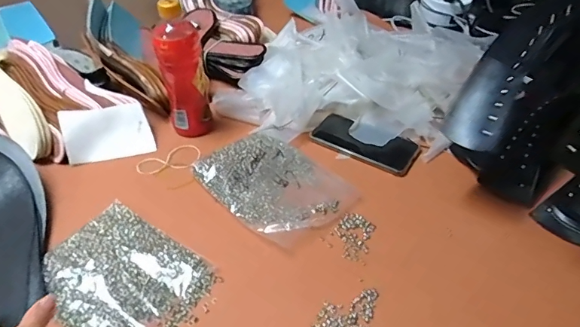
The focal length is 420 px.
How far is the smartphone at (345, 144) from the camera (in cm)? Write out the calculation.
Edges: (319, 124), (414, 162)
Physical size across the line of sight ≈ 15.4 cm
Size in pixels = √((414 - 319)² + (162 - 124)²) = 102 px
Depth = focal length × physical size / size in pixels = 420 × 15.4 / 102 = 63.4 cm
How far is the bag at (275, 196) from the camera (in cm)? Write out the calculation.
Edges: (216, 150), (328, 224)
Physical size across the line of sight ≈ 18.0 cm
Size in pixels = √((328 - 216)² + (224 - 150)²) = 134 px
Depth = focal length × physical size / size in pixels = 420 × 18.0 / 134 = 56.4 cm
